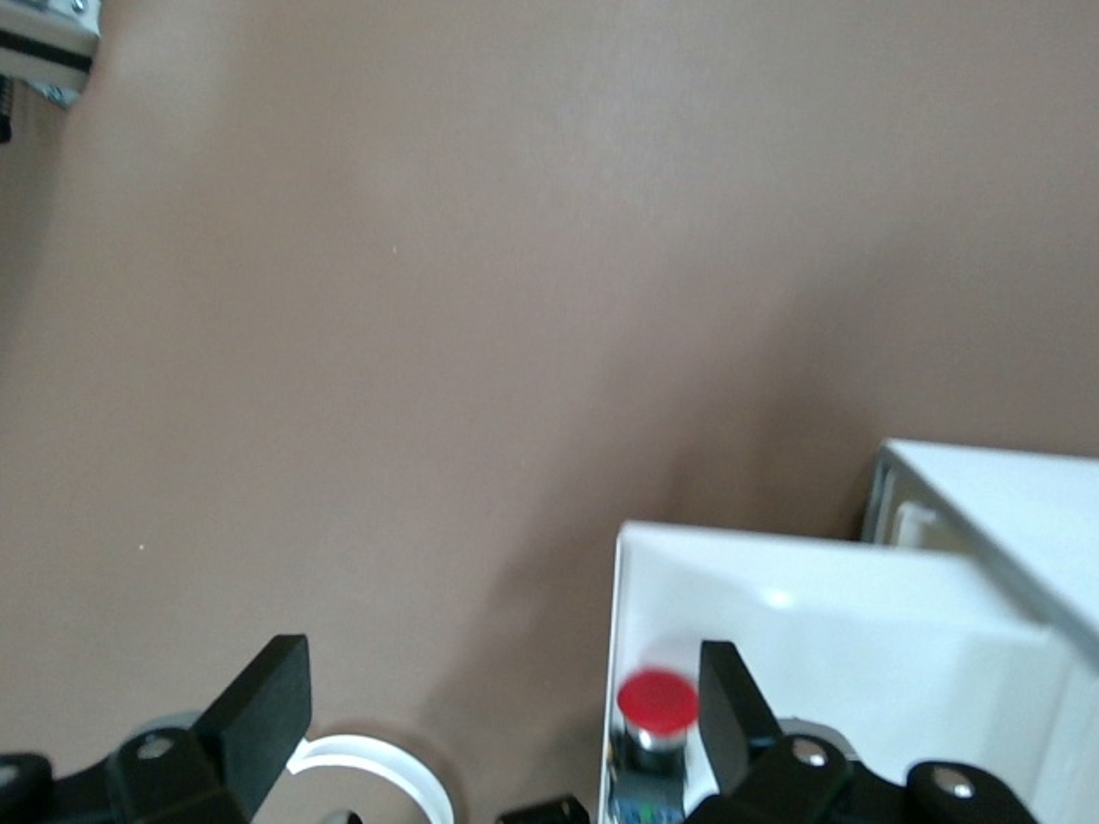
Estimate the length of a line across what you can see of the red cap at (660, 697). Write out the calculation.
True size ≈ 2.9 cm
Endpoints: (643, 730), (674, 672)
Size in pixels = sqrt((674 - 643)^2 + (730 - 672)^2) = 66 px
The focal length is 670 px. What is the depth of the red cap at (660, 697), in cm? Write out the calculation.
Distance = focal length * true size / size in pixels = 670 * 2.9 / 66 = 29.4 cm
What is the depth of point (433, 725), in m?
0.536
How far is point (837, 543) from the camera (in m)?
0.445
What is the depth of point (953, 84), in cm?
36.4
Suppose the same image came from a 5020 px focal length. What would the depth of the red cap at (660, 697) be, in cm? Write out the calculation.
Distance = focal length * true size / size in pixels = 5020 * 2.9 / 66 = 220.6 cm
